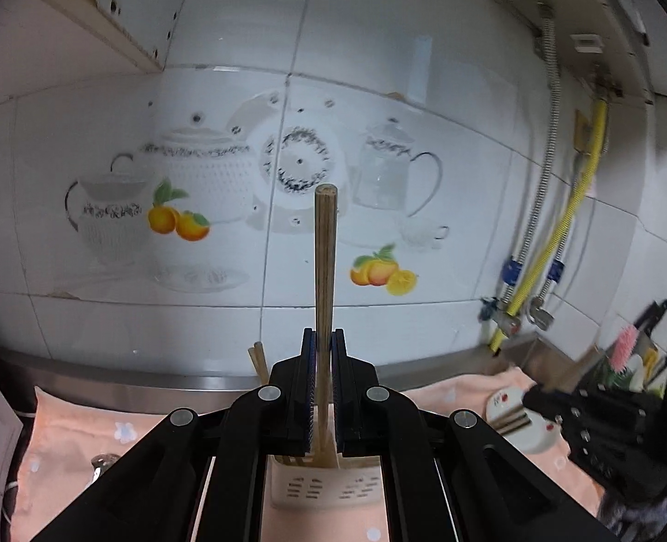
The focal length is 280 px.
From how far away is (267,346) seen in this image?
34.3cm

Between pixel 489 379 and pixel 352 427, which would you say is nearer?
pixel 352 427

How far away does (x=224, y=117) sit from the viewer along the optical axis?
221mm

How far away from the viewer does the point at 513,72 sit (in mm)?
285

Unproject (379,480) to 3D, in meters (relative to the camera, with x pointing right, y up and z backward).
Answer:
(0.052, -0.228, -0.246)

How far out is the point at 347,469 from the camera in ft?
0.73

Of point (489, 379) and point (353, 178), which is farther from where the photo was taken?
point (489, 379)

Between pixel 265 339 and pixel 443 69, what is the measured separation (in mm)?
398

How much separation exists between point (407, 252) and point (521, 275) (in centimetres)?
28.7

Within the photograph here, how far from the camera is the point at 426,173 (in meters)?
0.31

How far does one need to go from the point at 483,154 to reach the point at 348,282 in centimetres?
25.3

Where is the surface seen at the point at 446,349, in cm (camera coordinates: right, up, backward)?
(20.3, -14.1, -46.8)

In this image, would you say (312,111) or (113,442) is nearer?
(312,111)

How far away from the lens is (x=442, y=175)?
319 mm

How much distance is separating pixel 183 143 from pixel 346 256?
213 millimetres

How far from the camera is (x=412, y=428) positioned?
2.53 inches

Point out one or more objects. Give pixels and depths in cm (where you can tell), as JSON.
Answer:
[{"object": "cream utensil holder", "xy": [326, 489], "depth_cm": 24.4}, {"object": "wooden chopstick", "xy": [324, 263]}]

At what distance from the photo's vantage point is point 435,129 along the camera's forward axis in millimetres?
289
